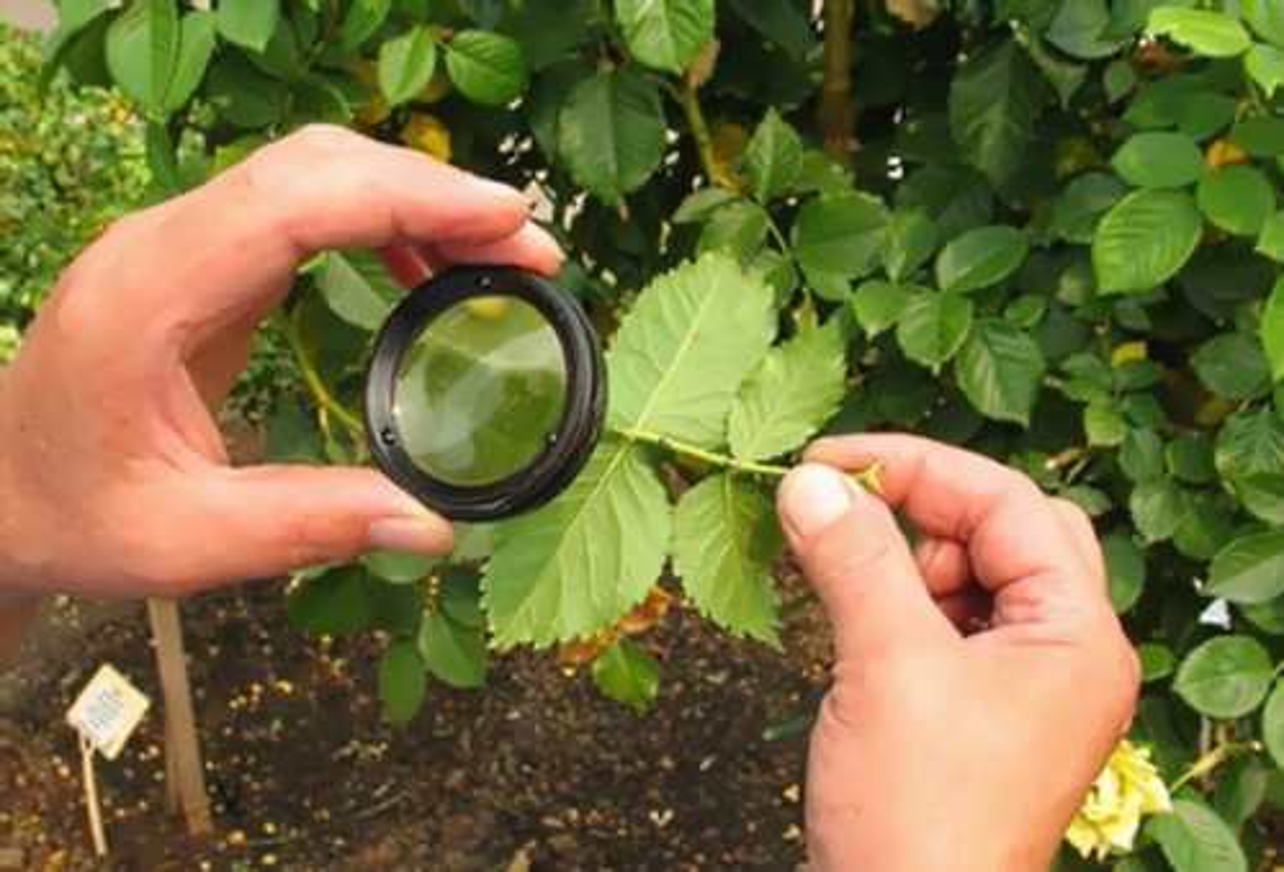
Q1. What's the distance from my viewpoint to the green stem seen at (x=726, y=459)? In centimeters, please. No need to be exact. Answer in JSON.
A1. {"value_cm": 58}

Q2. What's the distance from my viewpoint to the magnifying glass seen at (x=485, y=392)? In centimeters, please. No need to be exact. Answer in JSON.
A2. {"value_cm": 57}

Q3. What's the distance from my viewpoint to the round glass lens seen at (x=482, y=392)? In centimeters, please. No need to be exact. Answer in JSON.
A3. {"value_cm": 57}

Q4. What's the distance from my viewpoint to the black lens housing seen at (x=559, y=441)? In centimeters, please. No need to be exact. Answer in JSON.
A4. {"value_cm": 53}

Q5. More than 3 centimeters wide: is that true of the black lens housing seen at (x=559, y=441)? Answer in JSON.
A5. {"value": true}

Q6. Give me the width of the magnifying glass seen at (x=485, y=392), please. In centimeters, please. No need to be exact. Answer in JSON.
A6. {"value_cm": 6}

